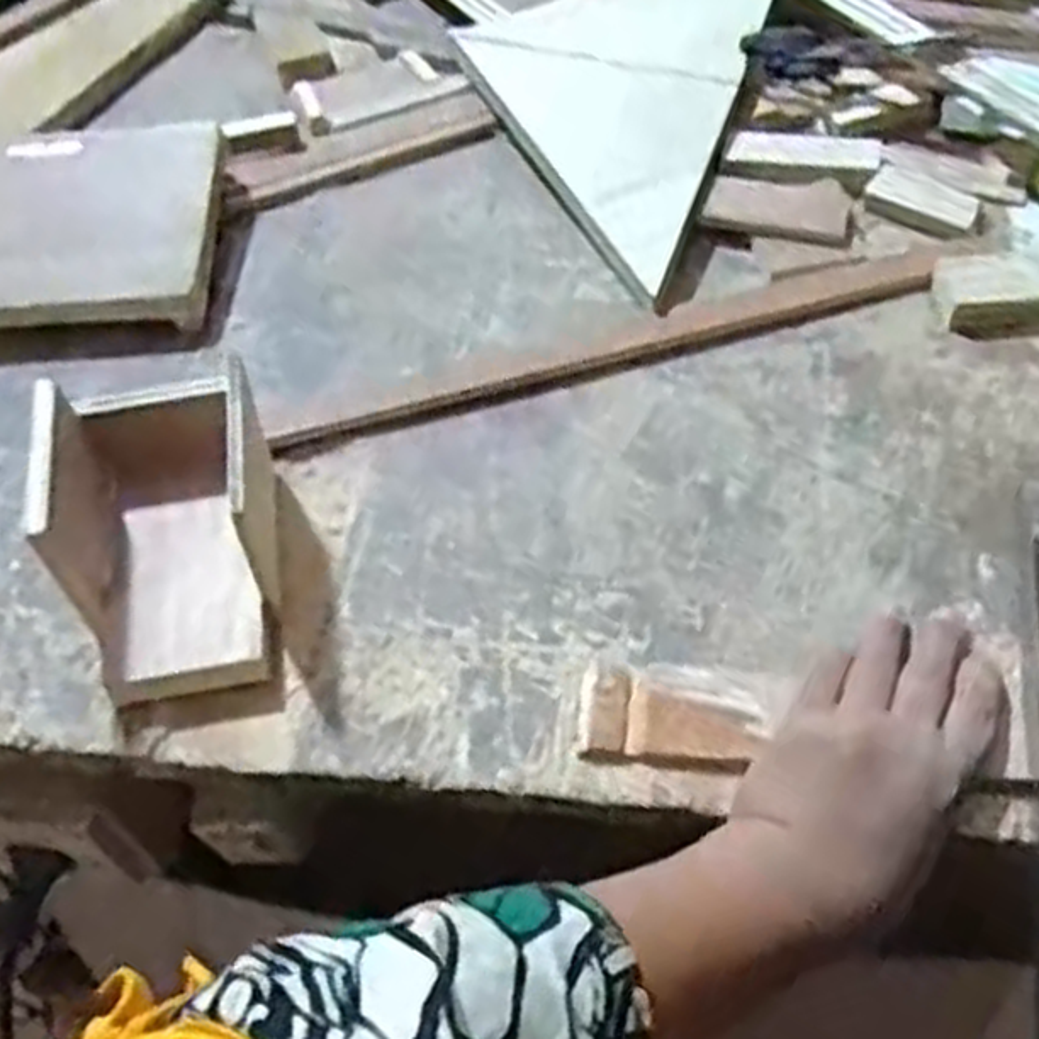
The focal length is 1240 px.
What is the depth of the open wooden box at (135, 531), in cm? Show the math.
Edges: (153, 387), (153, 700)
True size ~ 13.6 cm
Size in pixels = 700 - 387 = 313 px
Distance from the camera = focal length * true size / size in pixels = 1240 * 13.6 / 313 = 53.9 cm
